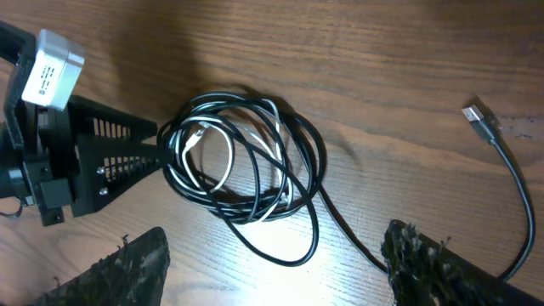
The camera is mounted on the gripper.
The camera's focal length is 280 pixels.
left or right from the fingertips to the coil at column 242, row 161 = Left
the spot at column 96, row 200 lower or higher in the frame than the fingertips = Higher
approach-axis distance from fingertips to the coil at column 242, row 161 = 18.6 centimetres
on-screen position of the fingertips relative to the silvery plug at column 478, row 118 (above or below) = Below
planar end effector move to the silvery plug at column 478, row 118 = 16.4 centimetres to the right; 0.5 centimetres up
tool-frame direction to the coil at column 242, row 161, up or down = Down
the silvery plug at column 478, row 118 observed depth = 21.6 centimetres
